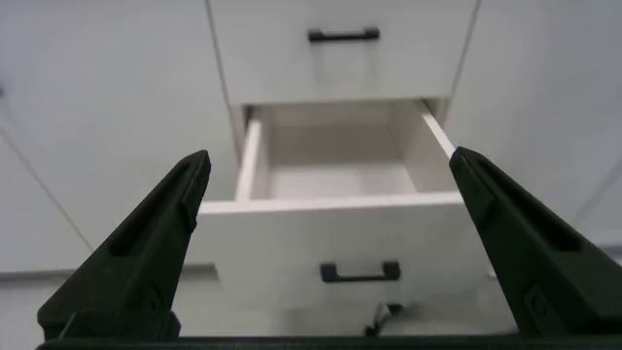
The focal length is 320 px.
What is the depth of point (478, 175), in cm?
11.0
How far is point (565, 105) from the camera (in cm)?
56.8
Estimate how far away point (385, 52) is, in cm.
48.6
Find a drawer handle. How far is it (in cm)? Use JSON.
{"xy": [318, 37], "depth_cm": 44.9}
